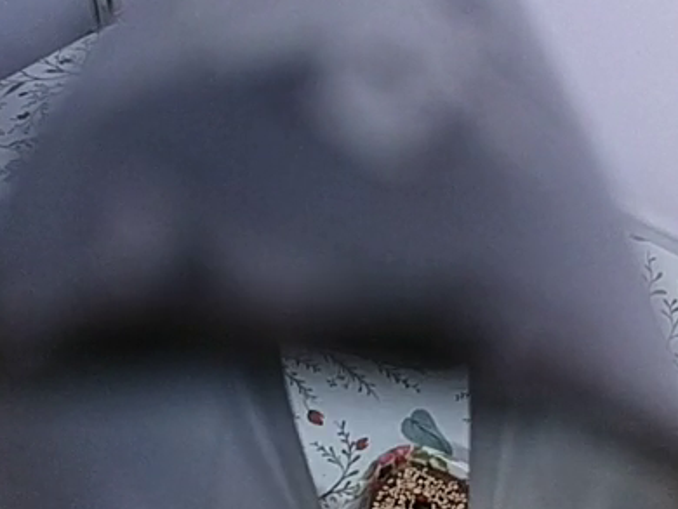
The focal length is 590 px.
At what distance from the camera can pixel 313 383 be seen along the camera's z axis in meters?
0.309

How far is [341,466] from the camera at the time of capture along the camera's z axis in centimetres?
27.6

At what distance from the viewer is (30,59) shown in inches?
25.26

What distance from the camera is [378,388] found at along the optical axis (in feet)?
1.004

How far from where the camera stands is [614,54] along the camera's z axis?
1.146ft

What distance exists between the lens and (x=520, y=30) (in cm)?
38.0

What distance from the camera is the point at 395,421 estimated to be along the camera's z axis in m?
0.292

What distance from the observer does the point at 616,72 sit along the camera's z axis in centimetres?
35.4

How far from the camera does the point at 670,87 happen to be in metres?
0.336
